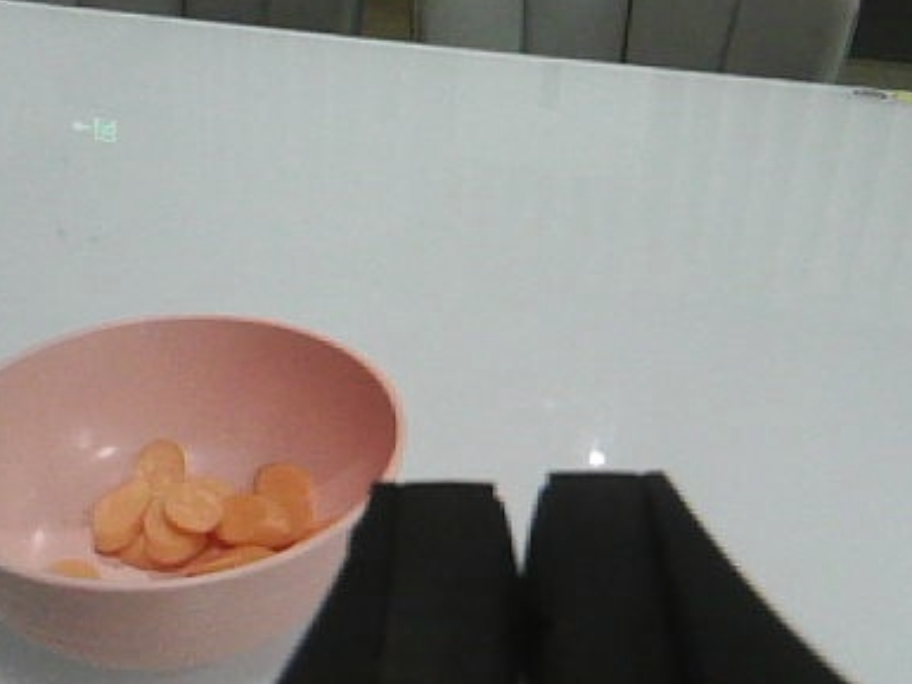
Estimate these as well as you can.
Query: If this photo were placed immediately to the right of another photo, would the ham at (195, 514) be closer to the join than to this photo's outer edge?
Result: yes
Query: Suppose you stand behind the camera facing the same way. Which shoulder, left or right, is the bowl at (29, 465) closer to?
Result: left
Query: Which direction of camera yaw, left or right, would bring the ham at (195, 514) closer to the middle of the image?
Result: left
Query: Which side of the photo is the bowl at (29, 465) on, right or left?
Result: left
